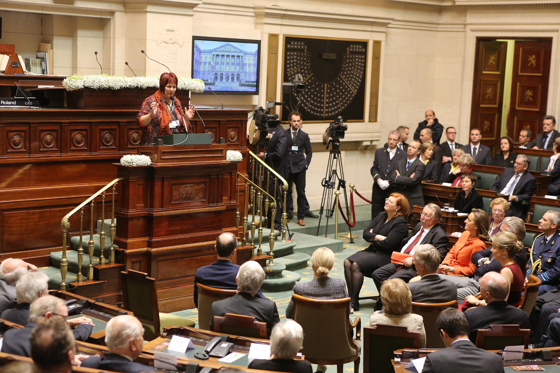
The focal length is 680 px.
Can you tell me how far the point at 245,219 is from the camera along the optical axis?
7.12 metres

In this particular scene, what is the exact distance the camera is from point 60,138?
259 inches

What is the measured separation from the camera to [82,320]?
159 inches

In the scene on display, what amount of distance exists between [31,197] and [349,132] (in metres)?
6.55

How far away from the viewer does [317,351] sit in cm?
446

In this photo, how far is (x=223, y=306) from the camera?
420 centimetres

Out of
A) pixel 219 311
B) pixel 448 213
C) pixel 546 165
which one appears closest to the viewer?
pixel 219 311

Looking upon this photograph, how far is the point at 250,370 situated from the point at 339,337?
1437mm

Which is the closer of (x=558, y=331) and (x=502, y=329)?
(x=502, y=329)

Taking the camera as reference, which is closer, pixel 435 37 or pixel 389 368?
pixel 389 368

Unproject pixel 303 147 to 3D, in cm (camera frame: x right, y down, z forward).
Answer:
(34, -57, 995)

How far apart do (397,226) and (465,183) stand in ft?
6.56

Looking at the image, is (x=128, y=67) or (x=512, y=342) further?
(x=128, y=67)

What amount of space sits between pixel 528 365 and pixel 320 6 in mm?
8485

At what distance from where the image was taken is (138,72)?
9.00 m

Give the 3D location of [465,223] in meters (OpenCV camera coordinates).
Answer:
(2.18, 0.44, 7.95)

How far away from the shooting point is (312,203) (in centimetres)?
1151

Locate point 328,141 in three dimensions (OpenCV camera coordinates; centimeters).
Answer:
(70, -65, 985)

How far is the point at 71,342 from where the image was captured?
2.88m

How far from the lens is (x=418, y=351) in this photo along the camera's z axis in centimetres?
374

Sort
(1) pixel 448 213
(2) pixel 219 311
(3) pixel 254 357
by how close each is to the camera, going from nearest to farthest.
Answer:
(3) pixel 254 357
(2) pixel 219 311
(1) pixel 448 213

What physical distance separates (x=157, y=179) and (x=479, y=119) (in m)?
8.39

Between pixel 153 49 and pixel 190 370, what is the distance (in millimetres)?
6319
